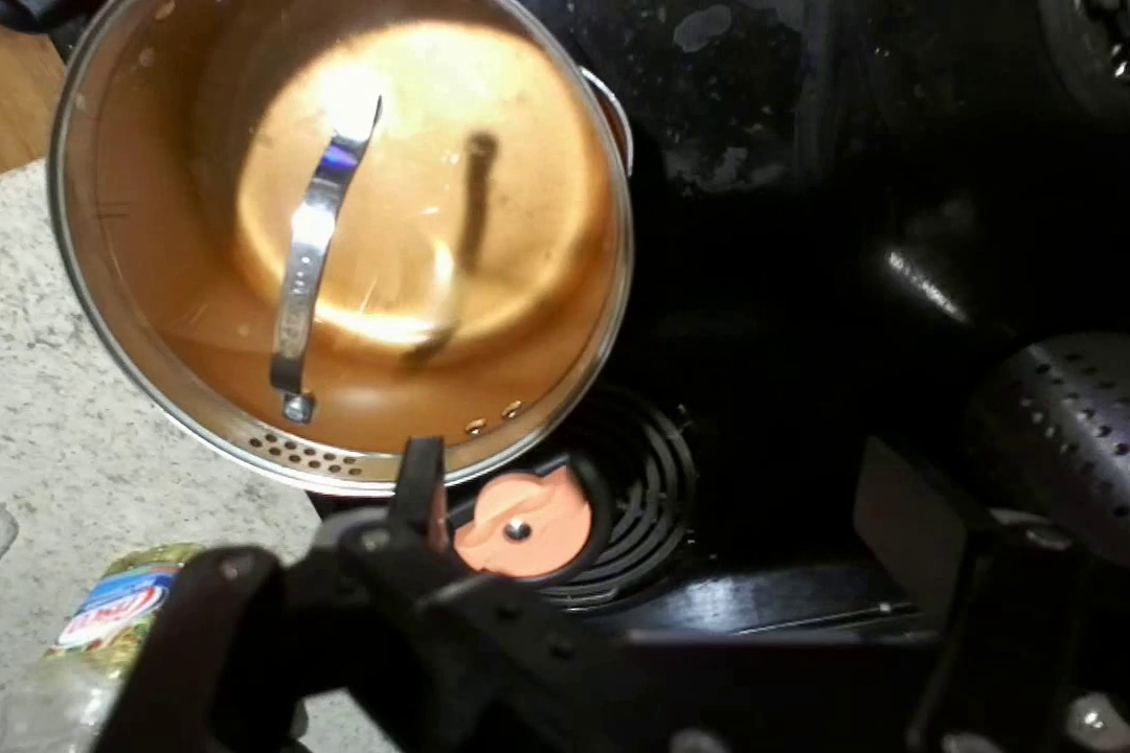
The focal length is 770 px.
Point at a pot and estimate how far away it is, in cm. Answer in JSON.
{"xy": [445, 294], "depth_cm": 44.8}
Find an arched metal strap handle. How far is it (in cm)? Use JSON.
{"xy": [353, 147], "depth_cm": 25.6}
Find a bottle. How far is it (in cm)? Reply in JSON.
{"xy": [60, 702], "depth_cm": 58.1}
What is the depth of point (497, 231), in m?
0.43
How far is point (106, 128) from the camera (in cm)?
31.8
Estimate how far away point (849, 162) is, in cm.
40.5
